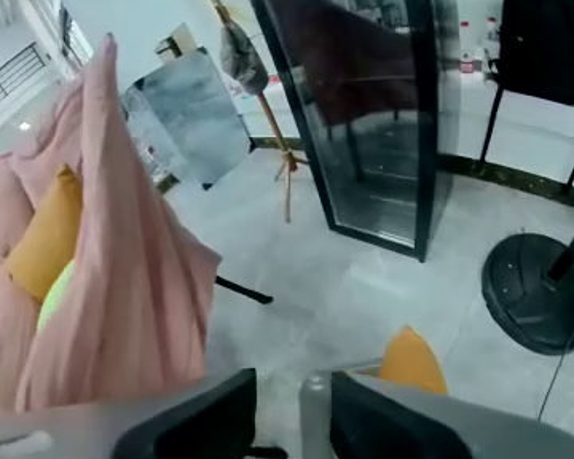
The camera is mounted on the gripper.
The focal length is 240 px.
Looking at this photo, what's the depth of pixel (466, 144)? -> It's about 81.4 centimeters away.
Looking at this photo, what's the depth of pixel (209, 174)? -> It's about 162.0 centimeters away.
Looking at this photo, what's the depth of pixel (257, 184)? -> It's about 144.0 centimeters away.
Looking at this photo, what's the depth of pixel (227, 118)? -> It's about 158.3 centimeters away.
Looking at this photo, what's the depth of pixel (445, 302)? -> It's about 60.8 centimeters away.
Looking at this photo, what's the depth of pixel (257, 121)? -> It's about 160.5 centimeters away.
